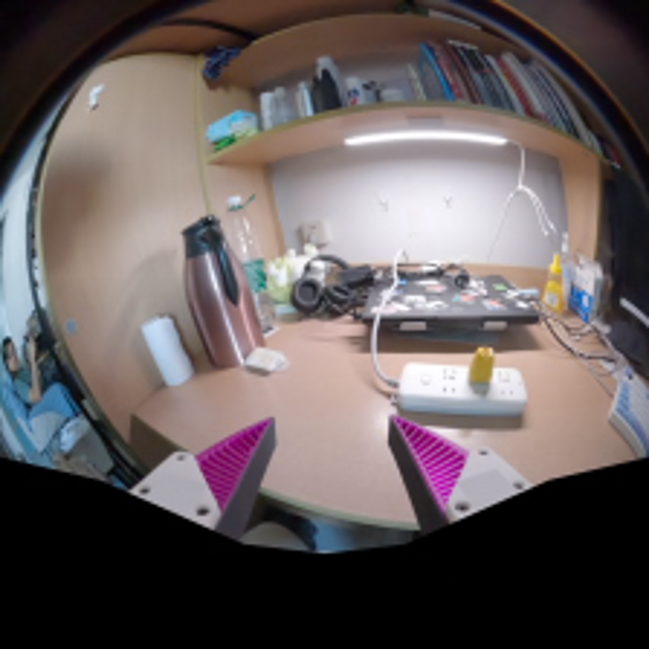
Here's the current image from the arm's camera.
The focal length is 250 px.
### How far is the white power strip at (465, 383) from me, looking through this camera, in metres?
0.288 m.

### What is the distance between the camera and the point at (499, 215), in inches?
25.1 in.

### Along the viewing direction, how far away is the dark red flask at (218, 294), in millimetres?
418 mm.

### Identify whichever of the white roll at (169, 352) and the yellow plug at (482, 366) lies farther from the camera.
The white roll.

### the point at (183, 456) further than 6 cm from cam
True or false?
True.

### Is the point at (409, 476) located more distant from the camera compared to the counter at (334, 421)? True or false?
False.

